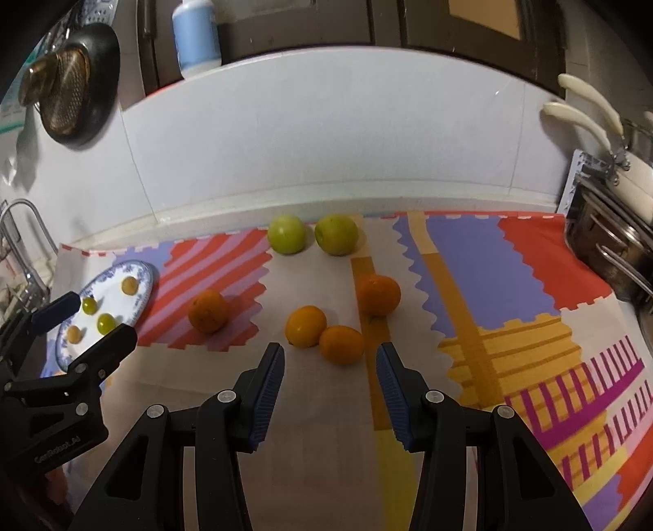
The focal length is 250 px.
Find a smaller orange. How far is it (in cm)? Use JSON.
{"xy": [377, 292], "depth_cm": 21.2}
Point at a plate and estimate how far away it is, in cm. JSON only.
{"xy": [118, 305], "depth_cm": 26.1}
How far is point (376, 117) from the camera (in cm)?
25.8
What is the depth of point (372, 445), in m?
0.148
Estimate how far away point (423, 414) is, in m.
0.071
